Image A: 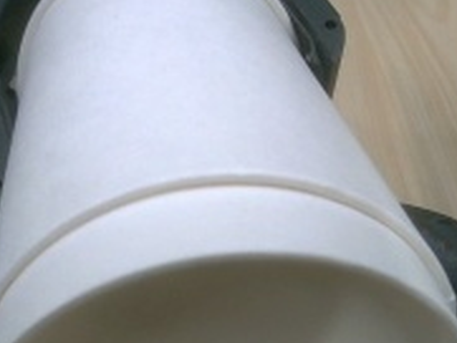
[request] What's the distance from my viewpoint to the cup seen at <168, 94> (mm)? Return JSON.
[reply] {"result_mm": 68}
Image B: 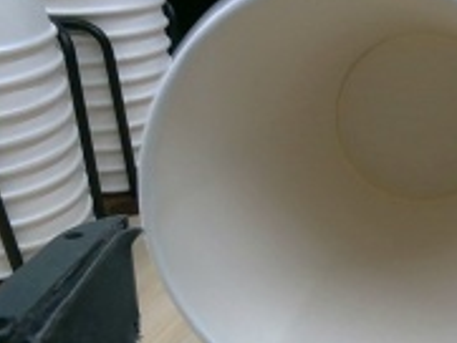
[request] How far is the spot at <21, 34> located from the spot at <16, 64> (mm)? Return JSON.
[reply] {"result_mm": 14}
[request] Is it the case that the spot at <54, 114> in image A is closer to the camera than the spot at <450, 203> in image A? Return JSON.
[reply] {"result": true}
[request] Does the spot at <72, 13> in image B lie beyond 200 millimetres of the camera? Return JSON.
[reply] {"result": true}
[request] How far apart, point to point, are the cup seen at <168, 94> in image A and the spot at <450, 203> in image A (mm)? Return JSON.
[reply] {"result_mm": 243}
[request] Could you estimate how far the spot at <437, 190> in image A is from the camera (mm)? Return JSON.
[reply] {"result_mm": 289}
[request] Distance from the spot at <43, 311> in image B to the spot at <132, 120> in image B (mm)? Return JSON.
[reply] {"result_mm": 292}
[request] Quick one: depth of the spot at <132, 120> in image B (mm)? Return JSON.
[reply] {"result_mm": 359}
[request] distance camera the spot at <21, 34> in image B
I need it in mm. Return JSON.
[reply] {"result_mm": 270}
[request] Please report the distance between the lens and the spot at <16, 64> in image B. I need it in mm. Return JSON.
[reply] {"result_mm": 269}
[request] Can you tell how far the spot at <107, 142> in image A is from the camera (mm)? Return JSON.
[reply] {"result_mm": 62}
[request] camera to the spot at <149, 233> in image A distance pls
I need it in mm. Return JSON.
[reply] {"result_mm": 50}
